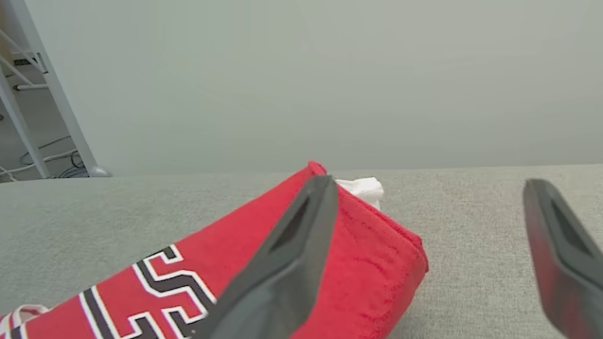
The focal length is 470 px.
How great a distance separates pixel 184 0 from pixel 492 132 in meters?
0.481

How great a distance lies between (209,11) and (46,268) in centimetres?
41.7

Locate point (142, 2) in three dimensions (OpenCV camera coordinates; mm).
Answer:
(-225, -244, 732)

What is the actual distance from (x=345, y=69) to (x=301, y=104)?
0.093m

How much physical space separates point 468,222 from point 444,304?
0.090 m

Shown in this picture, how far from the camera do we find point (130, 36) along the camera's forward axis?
0.772 metres

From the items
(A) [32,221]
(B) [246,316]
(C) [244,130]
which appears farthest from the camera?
(C) [244,130]

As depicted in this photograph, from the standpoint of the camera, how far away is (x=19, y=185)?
0.629m

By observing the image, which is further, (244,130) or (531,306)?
(244,130)

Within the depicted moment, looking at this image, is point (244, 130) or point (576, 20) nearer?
point (576, 20)

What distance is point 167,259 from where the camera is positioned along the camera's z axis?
0.271 meters

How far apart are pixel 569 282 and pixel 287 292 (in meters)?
0.049

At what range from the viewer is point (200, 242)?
0.275 metres

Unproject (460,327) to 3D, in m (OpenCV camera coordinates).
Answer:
(0.091, 0.092, 0.261)

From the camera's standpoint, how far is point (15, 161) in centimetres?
182.7

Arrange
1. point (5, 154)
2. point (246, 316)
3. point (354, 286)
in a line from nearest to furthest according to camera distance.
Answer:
point (246, 316) < point (354, 286) < point (5, 154)

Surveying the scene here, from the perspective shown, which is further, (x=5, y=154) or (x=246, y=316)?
(x=5, y=154)

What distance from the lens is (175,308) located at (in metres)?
0.254

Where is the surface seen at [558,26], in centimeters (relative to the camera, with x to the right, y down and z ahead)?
(32.3, -18.2, 52.9)

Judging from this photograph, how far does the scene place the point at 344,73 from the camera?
2.198 feet

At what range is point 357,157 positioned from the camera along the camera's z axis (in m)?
0.730

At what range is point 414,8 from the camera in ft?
1.926

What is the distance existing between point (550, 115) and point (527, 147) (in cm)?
5.9
